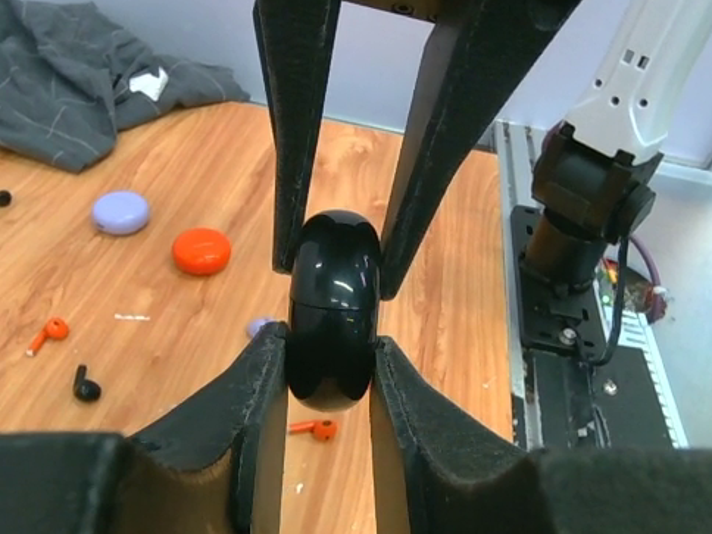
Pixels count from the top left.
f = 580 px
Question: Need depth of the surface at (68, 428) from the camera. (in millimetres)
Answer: Approximately 358 millimetres.

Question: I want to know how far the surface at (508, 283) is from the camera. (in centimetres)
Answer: Approximately 53.5 centimetres.

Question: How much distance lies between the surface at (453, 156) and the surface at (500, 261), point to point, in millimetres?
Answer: Approximately 449 millimetres.

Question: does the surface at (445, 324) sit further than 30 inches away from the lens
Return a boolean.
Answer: False

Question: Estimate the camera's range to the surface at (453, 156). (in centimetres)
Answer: Approximately 12.4 centimetres.

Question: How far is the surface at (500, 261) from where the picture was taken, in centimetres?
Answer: Approximately 55.7 centimetres.

